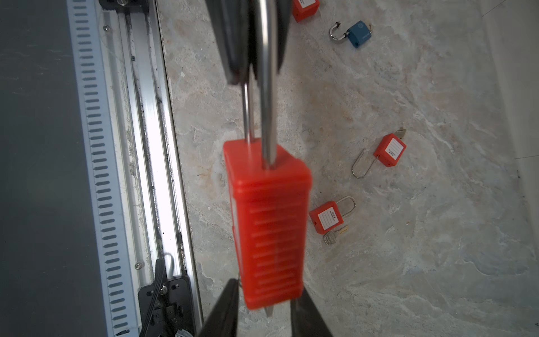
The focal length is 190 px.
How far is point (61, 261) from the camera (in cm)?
27.2
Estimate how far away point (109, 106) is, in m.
0.297
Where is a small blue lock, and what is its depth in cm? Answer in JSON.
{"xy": [358, 33], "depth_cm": 36.8}
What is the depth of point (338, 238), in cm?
34.7
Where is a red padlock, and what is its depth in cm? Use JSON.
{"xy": [326, 216], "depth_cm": 32.5}
